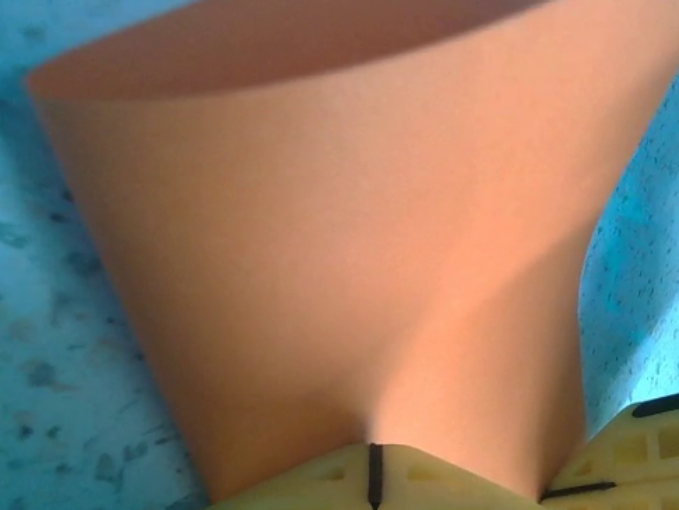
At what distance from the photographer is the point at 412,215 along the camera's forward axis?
83 millimetres

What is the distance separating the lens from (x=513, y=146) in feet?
0.310

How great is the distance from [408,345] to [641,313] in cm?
12.4

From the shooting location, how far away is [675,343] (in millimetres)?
213

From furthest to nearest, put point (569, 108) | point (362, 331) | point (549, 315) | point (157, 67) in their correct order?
point (549, 315)
point (569, 108)
point (362, 331)
point (157, 67)

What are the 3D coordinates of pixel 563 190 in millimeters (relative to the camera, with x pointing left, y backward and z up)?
(-47, -113, 14)

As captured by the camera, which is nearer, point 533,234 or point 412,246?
point 412,246

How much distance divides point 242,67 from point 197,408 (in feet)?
0.134

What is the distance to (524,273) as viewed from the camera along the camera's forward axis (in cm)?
11.2

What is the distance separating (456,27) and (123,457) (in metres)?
0.075

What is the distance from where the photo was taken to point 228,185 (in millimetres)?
62

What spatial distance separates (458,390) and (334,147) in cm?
6.0

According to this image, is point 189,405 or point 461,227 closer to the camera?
point 189,405

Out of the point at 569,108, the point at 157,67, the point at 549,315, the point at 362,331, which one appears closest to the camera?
the point at 157,67

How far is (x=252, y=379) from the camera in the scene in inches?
2.80

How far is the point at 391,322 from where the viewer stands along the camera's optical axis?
0.086m

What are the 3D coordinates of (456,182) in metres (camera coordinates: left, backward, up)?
(-0.019, -0.087, 0.012)

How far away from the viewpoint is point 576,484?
5.82 inches

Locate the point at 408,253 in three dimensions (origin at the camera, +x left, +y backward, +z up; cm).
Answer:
(-1.1, -8.4, 0.0)

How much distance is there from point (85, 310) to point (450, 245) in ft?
0.185

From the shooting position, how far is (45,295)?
54 mm

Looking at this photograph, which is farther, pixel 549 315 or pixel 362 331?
pixel 549 315

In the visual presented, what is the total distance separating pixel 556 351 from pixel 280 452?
0.276 ft
